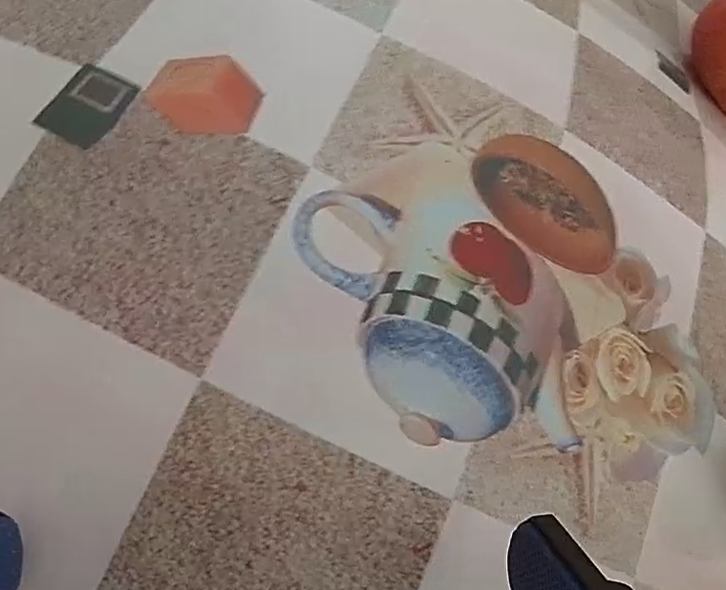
1. From the camera, how far is the spot at pixel <653, 97>, in inches? Roughly is fine.
8 inches
2. what's the real distance the spot at pixel <480, 48> to the spot at pixel <358, 206>
Answer in inches. Roughly is fine.
3 inches
3. What depth does the camera see the spot at pixel <379, 211> at, in inches? Roughly is fine.
6 inches
4. How far is the spot at pixel <480, 48> from where the picture was taken, in inches? Roughly is fine.
7 inches
5. How far does the camera sit from the spot at pixel <208, 500>, in inches? Roughly is fine.
5 inches
